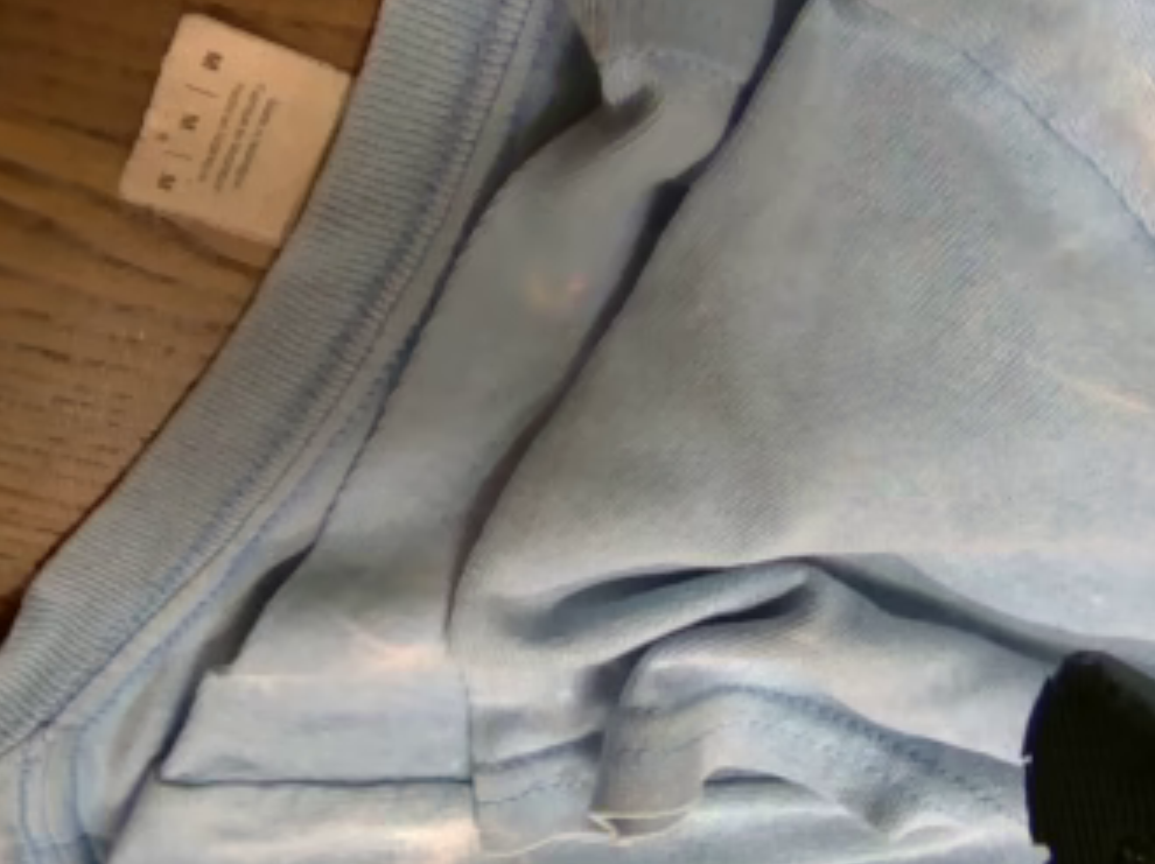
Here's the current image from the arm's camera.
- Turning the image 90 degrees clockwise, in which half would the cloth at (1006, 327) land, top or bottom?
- Bottom
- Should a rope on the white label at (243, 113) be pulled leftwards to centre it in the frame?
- No
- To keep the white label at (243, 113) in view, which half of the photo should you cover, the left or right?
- Right
